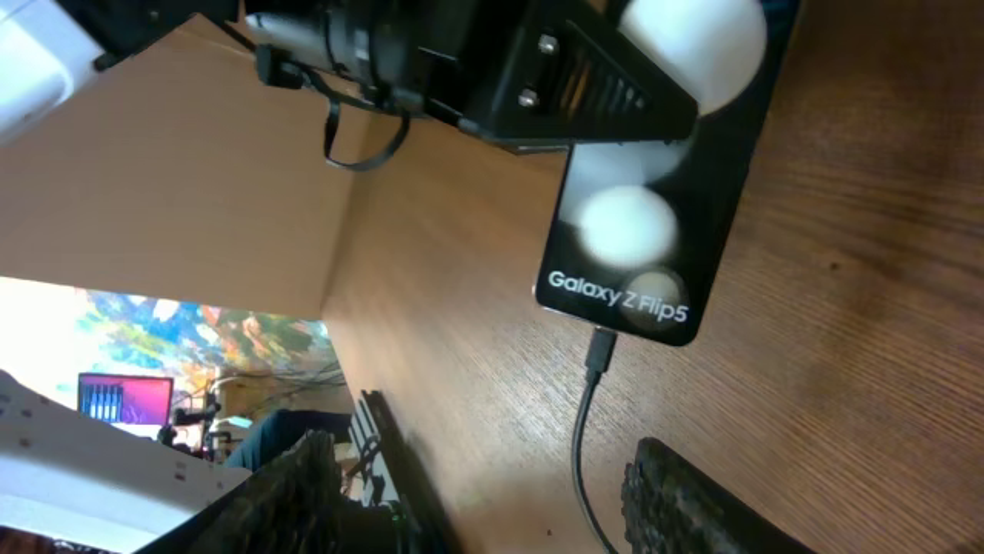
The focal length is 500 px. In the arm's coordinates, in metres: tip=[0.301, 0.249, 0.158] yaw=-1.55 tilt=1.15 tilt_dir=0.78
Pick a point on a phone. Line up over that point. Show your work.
Phone: at (651, 193)
Spot straight below the gripper: (873, 444)
Offset right in the picture ~ -0.034 m
Offset up in the picture ~ 0.097 m
Picture right, in the arm's axes = (cos(yaw), sin(yaw)) = (cos(-1.55), sin(-1.55)) = (0.021, -1.000)
Picture up, in the arm's axes = (-sin(yaw), cos(yaw)) = (1.000, 0.021)
Move = offset right * picture right + offset up * picture up = -0.034 * (0.021, -1.000) + 0.097 * (1.000, 0.021) = (0.096, 0.036) m
Goal = tip + move = (0.301, 0.249) + (0.096, 0.036) = (0.397, 0.285) m
Distance to move = sqrt(0.096**2 + 0.036**2) = 0.103 m
Already lined up (within 0.02 m)? 0.103 >= 0.02, so no
